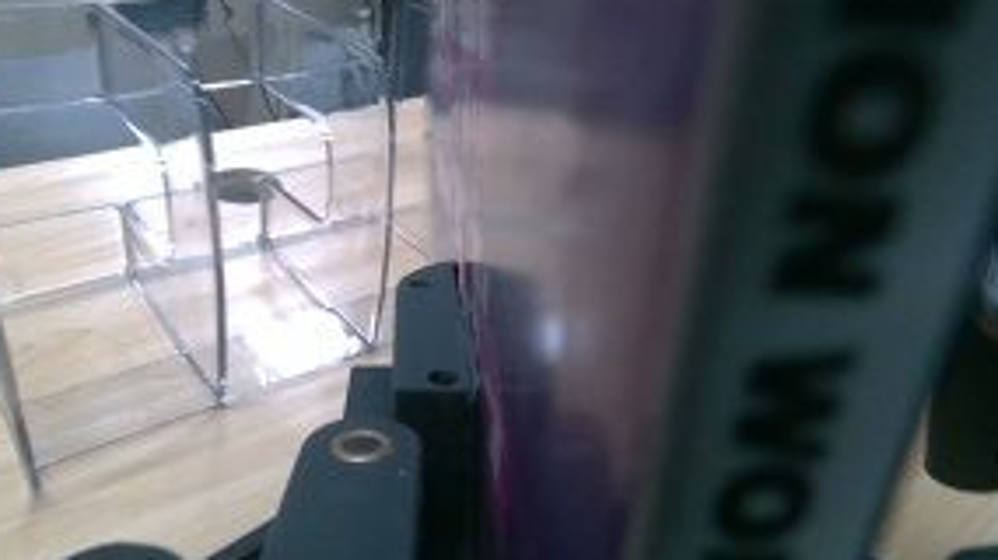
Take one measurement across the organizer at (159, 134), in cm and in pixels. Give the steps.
Actual size ≈ 19.2 cm
Edges: (154, 1), (252, 392)
Size in pixels = √((252 - 154)² + (392 - 1)²) = 403 px
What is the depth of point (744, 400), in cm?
3.9
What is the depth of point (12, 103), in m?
0.338
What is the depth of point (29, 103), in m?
0.343
